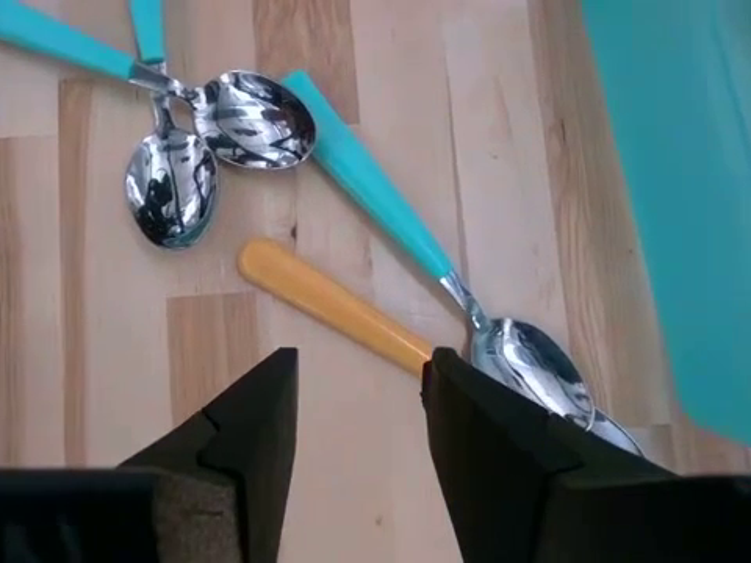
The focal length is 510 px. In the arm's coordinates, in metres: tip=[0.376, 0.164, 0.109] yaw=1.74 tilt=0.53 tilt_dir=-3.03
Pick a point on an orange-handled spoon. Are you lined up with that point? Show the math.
Orange-handled spoon: at (330, 313)
Going straight down, the gripper lands at: (330, 370)
Gap right in the image ≈ 0.000 m
Gap up in the image ≈ 0.023 m
Image right, in the arm's axes = (cos(yaw), sin(yaw)) = (cos(1.74), sin(1.74)) = (-0.168, 0.986)
Image up, in the arm's axes = (-sin(yaw), cos(yaw)) = (-0.986, -0.168)
Move = gap right × image right + gap up × image up = 0.000 × (-0.168, 0.986) + 0.023 × (-0.986, -0.168) = (-0.023, -0.004) m
Goal = tip + move = (0.376, 0.164) + (-0.023, -0.004) = (0.353, 0.160) m
Distance to move = √((-0.023)² + (-0.004)²) = 0.023 m
Lined up (within 0.02 m)? 0.023 ≥ 0.02, so no
